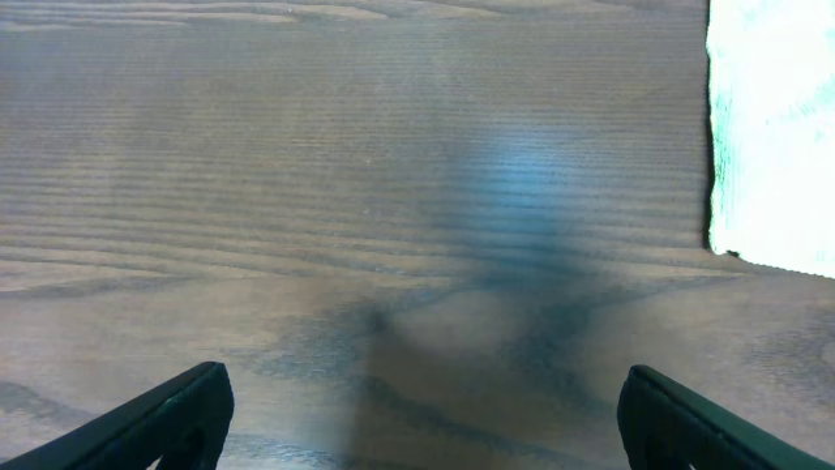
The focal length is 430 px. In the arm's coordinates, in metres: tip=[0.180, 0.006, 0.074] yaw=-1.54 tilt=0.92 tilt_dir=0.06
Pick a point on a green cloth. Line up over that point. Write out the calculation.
Green cloth: at (770, 34)
Where the gripper would land: (427, 413)
Offset right in the picture ≈ 0.208 m
Offset up in the picture ≈ 0.210 m
Picture right, in the arm's axes = (cos(yaw), sin(yaw)) = (cos(-1.54), sin(-1.54)) = (0.031, -1.000)
Picture up, in the arm's axes = (-sin(yaw), cos(yaw)) = (1.000, 0.031)
Move = offset right · picture right + offset up · picture up = 0.208 · (0.031, -1.000) + 0.210 · (1.000, 0.031) = (0.216, -0.201) m
Goal = tip + move = (0.180, 0.006) + (0.216, -0.201) = (0.396, -0.195) m
Length of the move = √(0.216² + (-0.201)²) = 0.295 m
Lined up already (within 0.02 m)? 0.295 ≥ 0.02, so no
